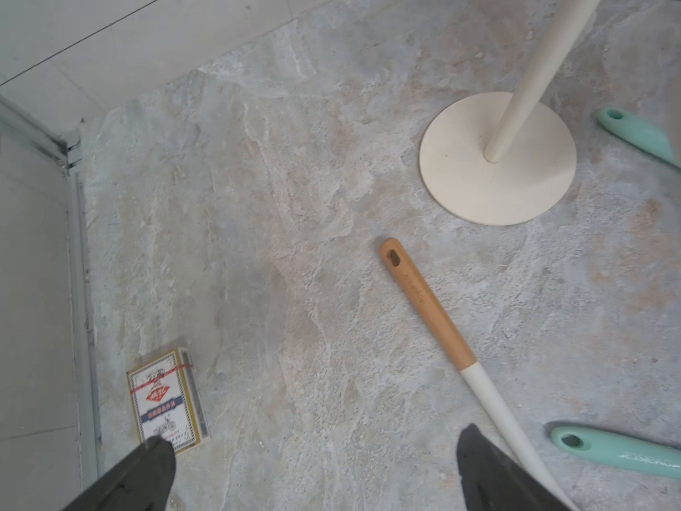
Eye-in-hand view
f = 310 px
Prompt: Depth of the tabletop near (272, 269) from the viewer in cm? Roughly is fine.
Response: 31 centimeters

Prompt: The point at (271, 189) — depth in cm? Roughly is fine.
Response: 34 centimeters

Prompt: For the point at (324, 296) and the point at (475, 93), whose distance to the camera is larger?
Response: the point at (475, 93)

Prompt: Looking at this photo, what's the depth of the point at (254, 398) in cm? Roughly is fine.
Response: 28 centimeters

Prompt: Estimate depth: the point at (244, 238). Give it in cm. Roughly is fine.
Response: 33 centimeters

Prompt: Camera distance of the point at (174, 321) in cm? Roughly is fine.
Response: 31 centimeters

Prompt: please estimate depth for the point at (332, 120)
Give it in cm. Roughly is fine.
Response: 36 centimeters

